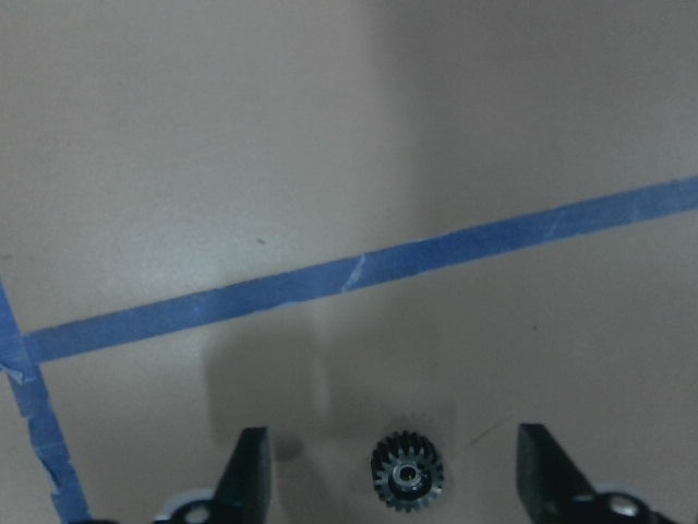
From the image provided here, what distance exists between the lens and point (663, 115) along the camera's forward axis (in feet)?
0.491

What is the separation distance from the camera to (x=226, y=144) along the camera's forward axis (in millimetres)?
144

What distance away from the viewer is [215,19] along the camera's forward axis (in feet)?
0.453

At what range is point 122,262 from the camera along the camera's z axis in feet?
0.484

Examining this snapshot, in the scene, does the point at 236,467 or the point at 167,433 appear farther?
the point at 167,433

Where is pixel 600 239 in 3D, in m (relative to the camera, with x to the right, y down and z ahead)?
(0.076, -0.007, 0.155)

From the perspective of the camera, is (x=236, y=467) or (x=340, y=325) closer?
(x=236, y=467)

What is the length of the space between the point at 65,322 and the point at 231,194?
62mm

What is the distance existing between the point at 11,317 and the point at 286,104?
0.102m

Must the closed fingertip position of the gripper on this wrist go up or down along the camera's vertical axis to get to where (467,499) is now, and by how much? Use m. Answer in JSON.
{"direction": "down", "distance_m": 0.020}

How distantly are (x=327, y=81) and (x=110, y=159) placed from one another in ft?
0.214

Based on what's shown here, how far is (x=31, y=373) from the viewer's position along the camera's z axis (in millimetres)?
151

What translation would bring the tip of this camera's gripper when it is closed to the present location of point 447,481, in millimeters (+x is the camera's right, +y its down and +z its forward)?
(19, 14, 6)

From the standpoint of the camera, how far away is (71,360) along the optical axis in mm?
151

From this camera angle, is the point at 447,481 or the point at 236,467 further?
the point at 447,481

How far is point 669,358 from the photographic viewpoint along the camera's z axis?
16.3cm

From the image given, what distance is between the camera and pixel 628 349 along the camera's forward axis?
0.531 ft

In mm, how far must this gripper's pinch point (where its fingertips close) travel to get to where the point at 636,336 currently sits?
85

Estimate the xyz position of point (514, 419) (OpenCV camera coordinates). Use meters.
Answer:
(0.052, 0.050, 0.163)

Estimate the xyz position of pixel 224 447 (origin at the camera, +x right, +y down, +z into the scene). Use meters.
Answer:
(-0.040, 0.058, 0.159)

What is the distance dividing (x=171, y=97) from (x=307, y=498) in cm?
12.9

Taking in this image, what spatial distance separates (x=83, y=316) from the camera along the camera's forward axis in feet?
0.490

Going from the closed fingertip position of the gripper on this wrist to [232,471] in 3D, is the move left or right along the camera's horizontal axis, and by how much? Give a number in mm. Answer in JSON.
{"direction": "left", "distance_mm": 42}

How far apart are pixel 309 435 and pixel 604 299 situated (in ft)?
0.335

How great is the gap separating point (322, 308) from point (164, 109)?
72 millimetres
